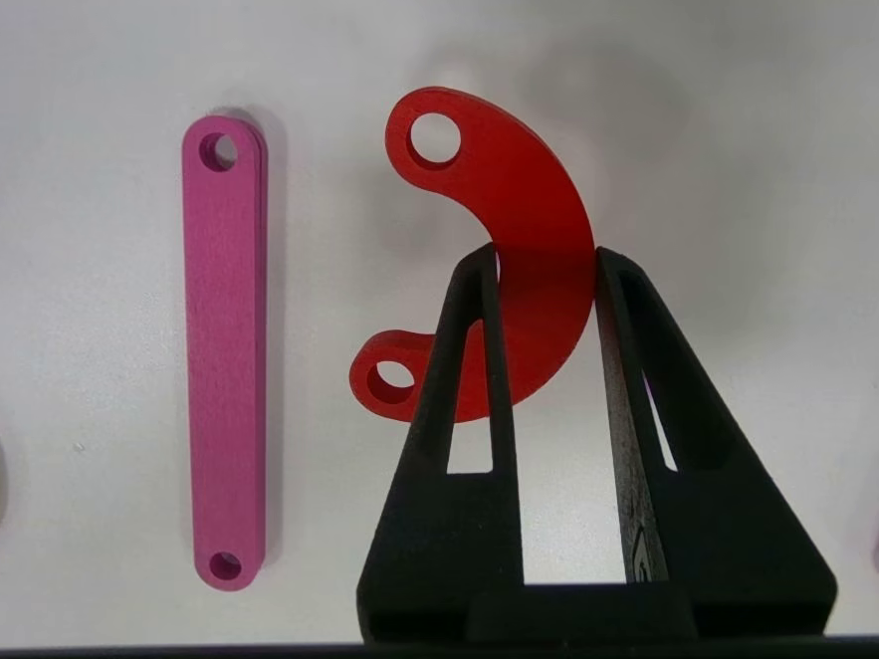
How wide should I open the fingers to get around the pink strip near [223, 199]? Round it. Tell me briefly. The estimated width of the pink strip near [223, 199] is 2 cm.
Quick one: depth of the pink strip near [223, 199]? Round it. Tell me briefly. The estimated depth of the pink strip near [223, 199] from the camera is 15 cm.
